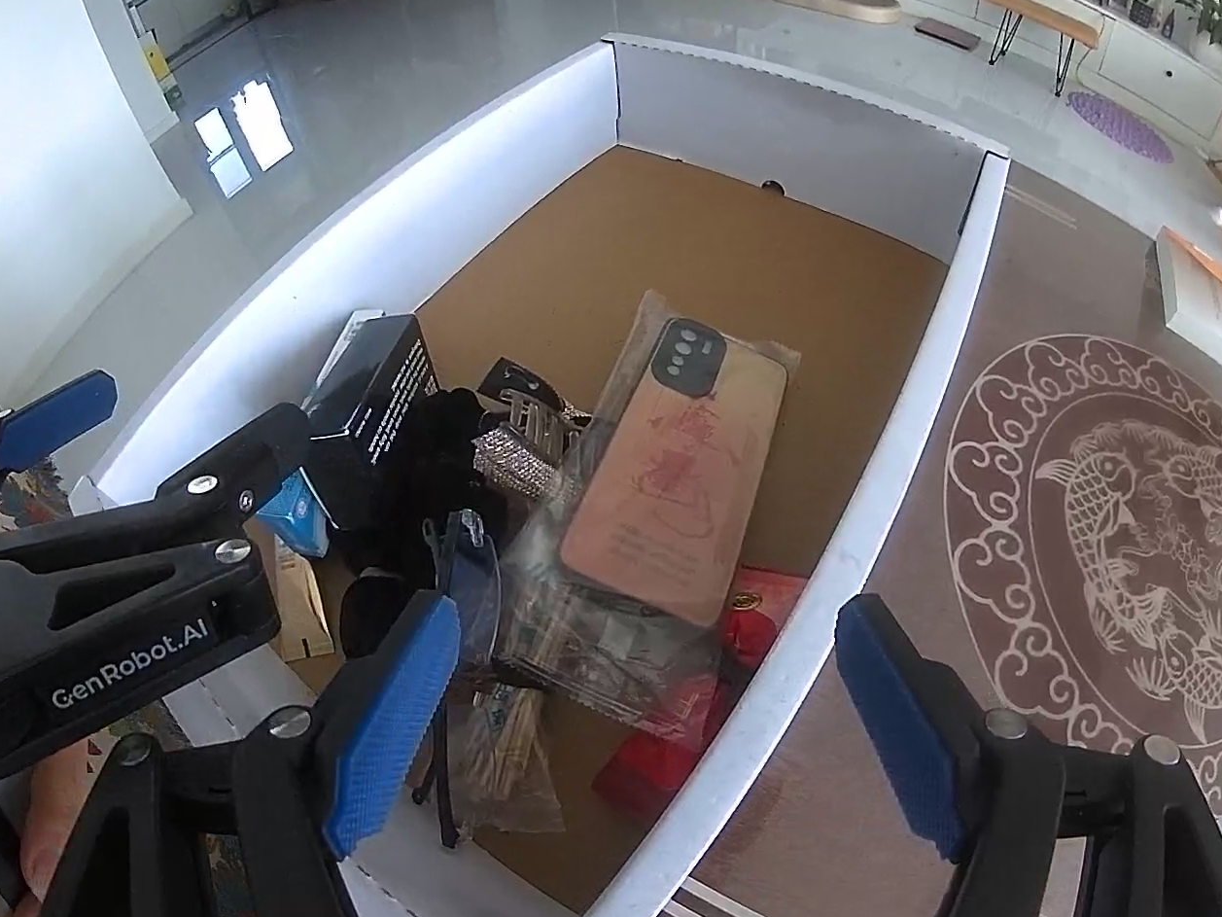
Q: Suppose the image is mirrored so that its left and right trade places. Is the black box at pixel column 375, row 373 then on the right or left side? Format: JSON
A: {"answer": "right"}
Q: If the black box at pixel column 375, row 373 were nudged away from the picture's centre line, which way would it travel, right or left? Format: JSON
A: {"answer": "left"}
